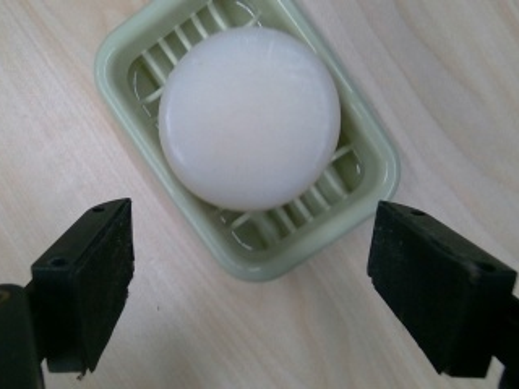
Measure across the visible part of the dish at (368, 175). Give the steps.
Actual span ≈ 8.4 cm
Opposite edges: (159, 179), (336, 58)
Apparent span = √((336 − 159)² + (179 − 58)²) = 214 px
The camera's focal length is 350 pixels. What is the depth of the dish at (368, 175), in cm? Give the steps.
Depth = focal length × actual span / apparent span = 350 × 8.4 / 214 = 13.7 cm
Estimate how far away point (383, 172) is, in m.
0.138
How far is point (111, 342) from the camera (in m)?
0.186
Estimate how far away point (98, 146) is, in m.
0.179
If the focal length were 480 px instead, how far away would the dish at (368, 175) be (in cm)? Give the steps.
Depth = focal length × actual span / apparent span = 480 × 8.4 / 214 = 18.8 cm
